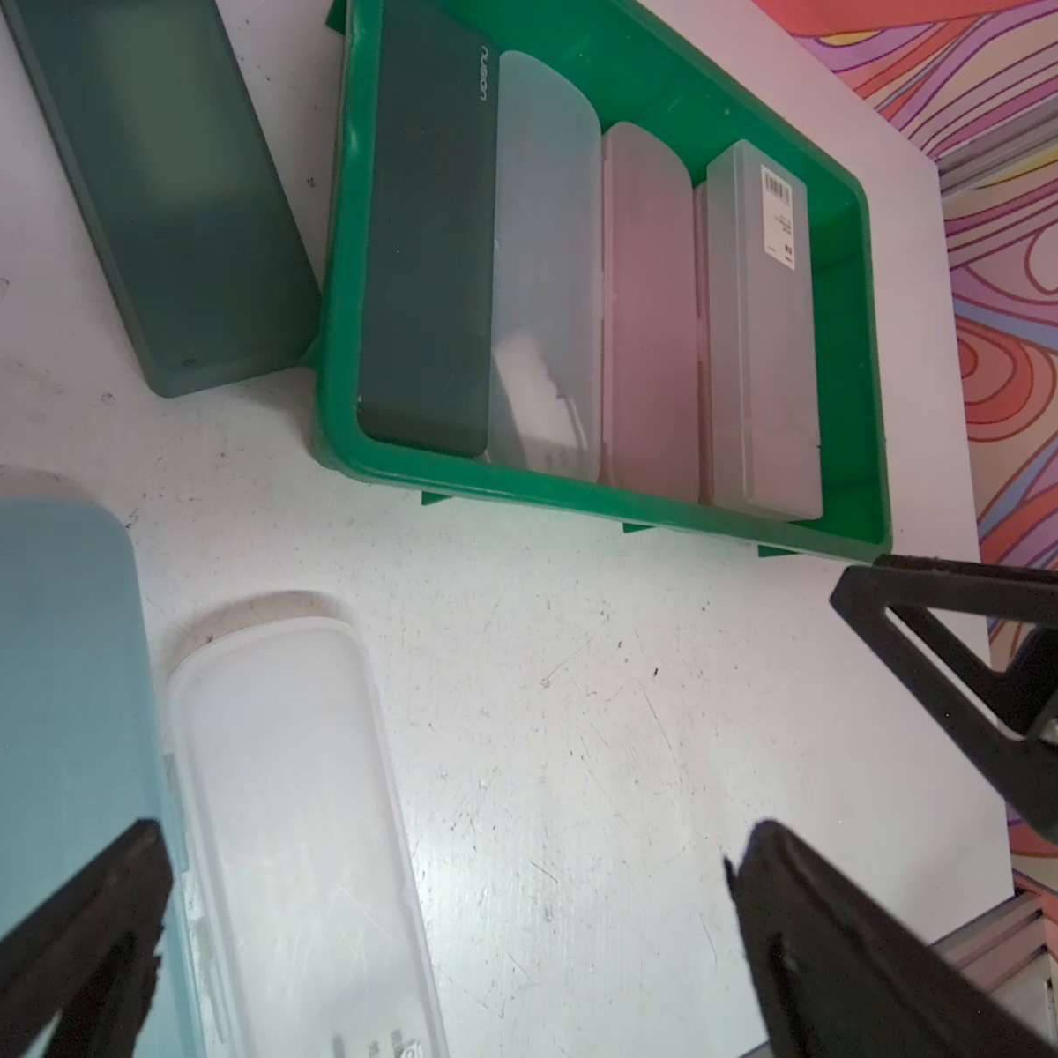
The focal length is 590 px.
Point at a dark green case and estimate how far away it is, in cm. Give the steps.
Location: (134, 71)
Opposite edges: (80, 208), (263, 138)
Size in pixels = √((263 − 80)² + (208 − 138)²) = 196 px
Real size ≈ 6.9 cm
Depth = focal length × real size ÷ size in pixels = 590 × 6.9 ÷ 196 = 20.8 cm
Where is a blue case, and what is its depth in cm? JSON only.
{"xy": [4, 765], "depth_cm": 17.3}
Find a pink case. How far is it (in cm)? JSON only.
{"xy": [651, 406], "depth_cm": 32.8}
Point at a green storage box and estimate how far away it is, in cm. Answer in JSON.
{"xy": [651, 82], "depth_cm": 32.5}
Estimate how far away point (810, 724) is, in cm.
41.1
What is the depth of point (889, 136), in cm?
59.7
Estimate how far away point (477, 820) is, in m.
0.27
